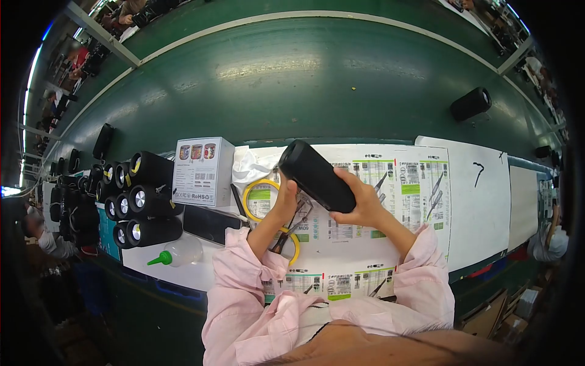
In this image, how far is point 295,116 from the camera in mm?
428

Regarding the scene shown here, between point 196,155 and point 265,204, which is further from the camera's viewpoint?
point 265,204

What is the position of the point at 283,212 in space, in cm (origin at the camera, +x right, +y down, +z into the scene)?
(-1.0, 4.3, 32.5)

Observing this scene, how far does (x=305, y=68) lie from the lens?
439 mm

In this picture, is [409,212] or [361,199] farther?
[409,212]

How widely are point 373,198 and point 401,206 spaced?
0.13 m

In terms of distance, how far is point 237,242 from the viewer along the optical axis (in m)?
0.36

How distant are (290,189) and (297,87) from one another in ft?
0.99

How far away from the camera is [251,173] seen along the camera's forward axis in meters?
0.40

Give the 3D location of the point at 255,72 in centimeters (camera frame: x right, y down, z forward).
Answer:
(-9.7, -32.7, 45.4)

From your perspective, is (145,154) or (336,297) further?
(336,297)

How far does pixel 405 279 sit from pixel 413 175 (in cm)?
23.8

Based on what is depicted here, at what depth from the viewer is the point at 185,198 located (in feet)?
1.16

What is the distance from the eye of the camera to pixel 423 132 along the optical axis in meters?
0.38

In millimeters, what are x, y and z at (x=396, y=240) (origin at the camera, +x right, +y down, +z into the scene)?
(215, 108, 321)

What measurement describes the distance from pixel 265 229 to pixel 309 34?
604mm

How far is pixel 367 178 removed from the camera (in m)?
0.39

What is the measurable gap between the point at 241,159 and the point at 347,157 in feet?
0.77

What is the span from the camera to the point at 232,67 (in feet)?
1.52

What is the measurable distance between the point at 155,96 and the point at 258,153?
493 millimetres

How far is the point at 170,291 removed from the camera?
2.876 ft
